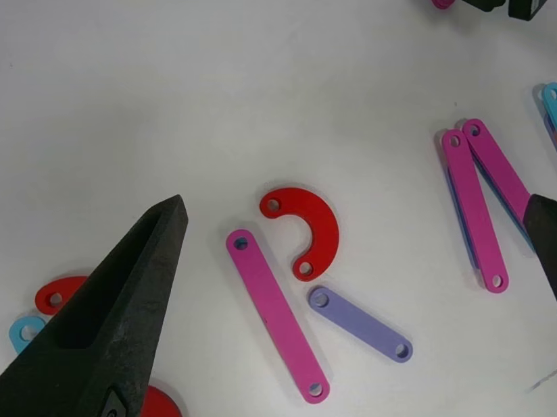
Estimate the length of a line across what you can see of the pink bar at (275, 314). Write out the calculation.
Physical size ≈ 13.1 cm
Endpoints: (233, 231), (321, 401)
Size in the image = √((321 − 233)² + (401 − 231)²) = 191 px
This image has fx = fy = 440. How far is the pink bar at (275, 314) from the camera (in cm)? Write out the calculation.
Depth = focal length × physical size / size in the image = 440 × 13.1 / 191 = 30.2 cm
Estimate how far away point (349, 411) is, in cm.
31.2
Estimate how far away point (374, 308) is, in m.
0.322
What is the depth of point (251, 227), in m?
0.307
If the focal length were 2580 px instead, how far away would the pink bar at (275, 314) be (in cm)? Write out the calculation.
Depth = focal length × physical size / size in the image = 2580 × 13.1 / 191 = 177.0 cm
